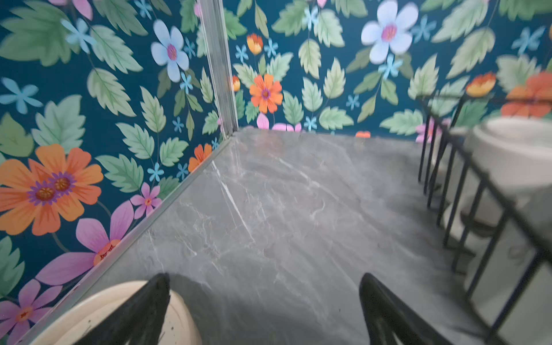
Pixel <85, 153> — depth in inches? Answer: Approximately 9.7 inches
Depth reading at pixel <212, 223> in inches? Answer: Approximately 10.3 inches
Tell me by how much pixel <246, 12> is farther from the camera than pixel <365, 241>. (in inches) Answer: Approximately 7.6 inches
